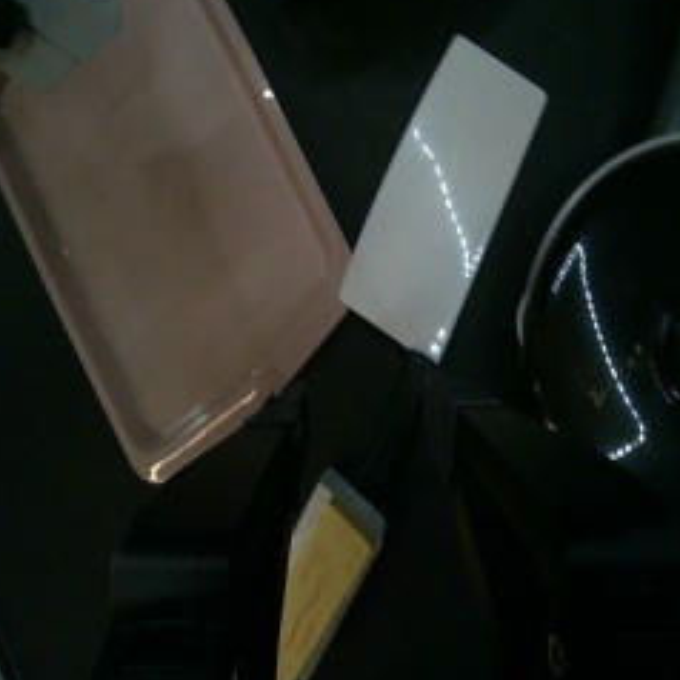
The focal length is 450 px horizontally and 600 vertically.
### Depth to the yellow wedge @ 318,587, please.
21.3 centimeters

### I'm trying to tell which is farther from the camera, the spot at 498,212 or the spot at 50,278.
The spot at 50,278

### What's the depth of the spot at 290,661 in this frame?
21.8 centimeters

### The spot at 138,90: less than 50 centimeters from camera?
Yep

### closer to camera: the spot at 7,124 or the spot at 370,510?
The spot at 370,510

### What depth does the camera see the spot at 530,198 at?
21.2 centimeters

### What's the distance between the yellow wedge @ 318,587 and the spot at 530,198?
17.1 centimeters

